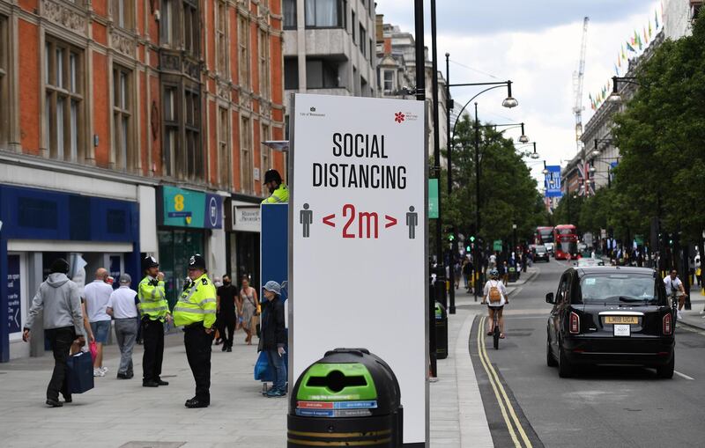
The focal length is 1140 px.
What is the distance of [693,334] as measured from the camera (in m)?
29.0

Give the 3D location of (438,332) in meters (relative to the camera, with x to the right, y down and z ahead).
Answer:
(1.60, 2.01, 21.09)

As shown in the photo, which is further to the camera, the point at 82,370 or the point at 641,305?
the point at 641,305

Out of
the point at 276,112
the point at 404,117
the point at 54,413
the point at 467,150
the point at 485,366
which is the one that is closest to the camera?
the point at 404,117

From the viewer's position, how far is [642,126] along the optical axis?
45812 millimetres

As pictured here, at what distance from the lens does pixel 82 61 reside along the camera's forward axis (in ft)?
89.7

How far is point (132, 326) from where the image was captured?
18.6 m

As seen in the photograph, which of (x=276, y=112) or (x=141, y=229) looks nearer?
(x=141, y=229)

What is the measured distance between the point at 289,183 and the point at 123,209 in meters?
21.8

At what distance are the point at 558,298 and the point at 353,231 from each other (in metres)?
11.7

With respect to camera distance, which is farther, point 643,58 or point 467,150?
point 467,150

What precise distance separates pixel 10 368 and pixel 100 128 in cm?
931

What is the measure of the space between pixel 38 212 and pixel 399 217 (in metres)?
17.1

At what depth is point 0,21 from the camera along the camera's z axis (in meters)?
23.0

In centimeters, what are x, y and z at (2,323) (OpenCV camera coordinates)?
(-676, 192, 2192)

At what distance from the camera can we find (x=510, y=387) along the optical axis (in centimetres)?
1694

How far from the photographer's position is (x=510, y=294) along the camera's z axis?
190 ft

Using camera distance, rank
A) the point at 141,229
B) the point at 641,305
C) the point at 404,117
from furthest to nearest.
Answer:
the point at 141,229 → the point at 641,305 → the point at 404,117

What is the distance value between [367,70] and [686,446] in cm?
5649

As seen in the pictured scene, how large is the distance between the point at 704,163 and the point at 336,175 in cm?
2735

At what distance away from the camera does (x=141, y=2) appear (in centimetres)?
3166

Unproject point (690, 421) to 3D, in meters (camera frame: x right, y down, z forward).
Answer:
(3.81, 2.23, 12.81)

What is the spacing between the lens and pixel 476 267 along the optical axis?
53531mm
